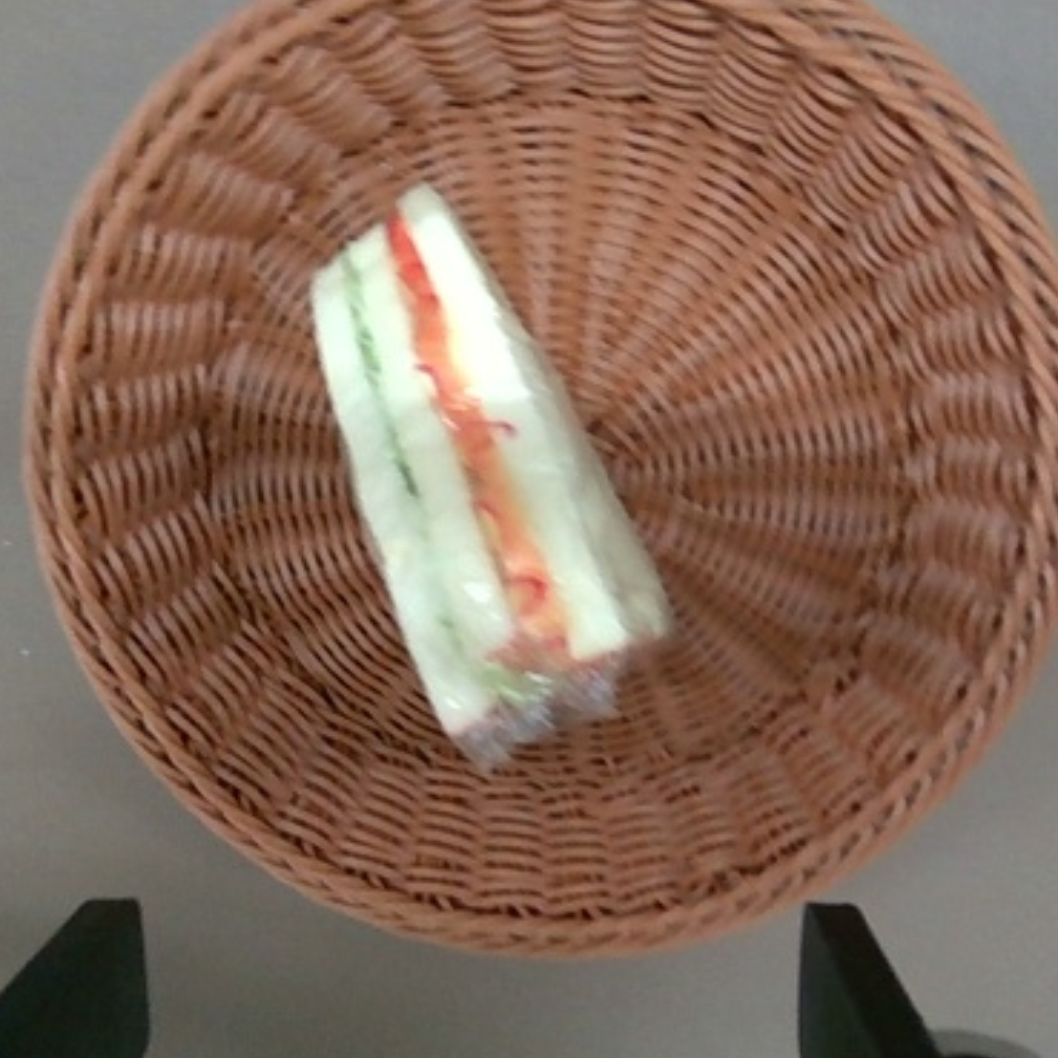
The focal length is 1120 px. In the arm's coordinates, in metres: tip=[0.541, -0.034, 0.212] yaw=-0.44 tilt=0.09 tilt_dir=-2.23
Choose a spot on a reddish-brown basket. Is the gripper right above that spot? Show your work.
Reddish-brown basket: pixel (901, 207)
Where the gripper would land: (513, 708)
Offset right in the image ≈ 0.102 m
Offset up in the image ≈ 0.109 m
Image right, in the arm's axes = (cos(yaw), sin(yaw)) = (cos(-0.44), sin(-0.44)) = (0.905, -0.426)
Image up, in the arm's axes = (-sin(yaw), cos(yaw)) = (0.426, 0.905)
Move = offset right * image right + offset up * image up = 0.102 * (0.905, -0.426) + 0.109 * (0.426, 0.905) = (0.139, 0.055) m
Goal = tip + move = (0.541, -0.034) + (0.139, 0.055) = (0.680, 0.021) m
Distance to move = sqrt(0.139^2 + 0.055^2) = 0.149 m
Lined up (within 0.02 m)? 0.149 >= 0.02, so no
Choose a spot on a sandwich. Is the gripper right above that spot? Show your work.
Sandwich: pixel (480, 497)
Where the gripper would land: (513, 708)
Offset right in the image ≈ -0.009 m
Offset up in the image ≈ 0.042 m
Image right, in the arm's axes = (cos(yaw), sin(yaw)) = (cos(-0.44), sin(-0.44)) = (0.905, -0.426)
Image up, in the arm's axes = (-sin(yaw), cos(yaw)) = (0.426, 0.905)
Move = offset right * image right + offset up * image up = -0.009 * (0.905, -0.426) + 0.042 * (0.426, 0.905) = (0.010, 0.042) m
Goal = tip + move = (0.541, -0.034) + (0.010, 0.042) = (0.551, 0.008) m
Distance to move = sqrt(0.010^2 + 0.042^2) = 0.043 m
Lined up (within 0.02 m)? 0.043 >= 0.02, so no
